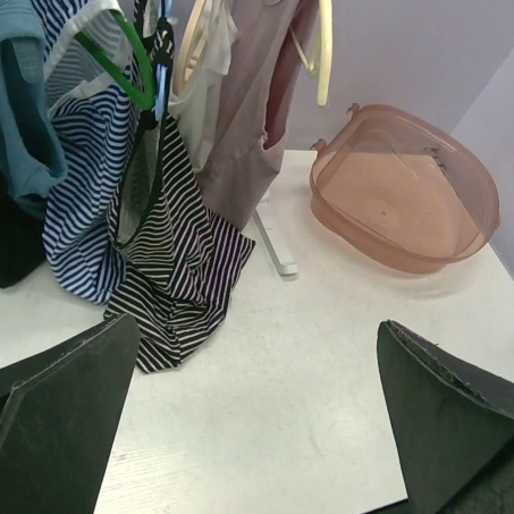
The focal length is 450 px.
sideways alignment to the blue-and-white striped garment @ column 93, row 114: Left by 193 mm.
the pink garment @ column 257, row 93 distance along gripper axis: 419 mm.
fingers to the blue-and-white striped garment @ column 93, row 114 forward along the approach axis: 357 mm.
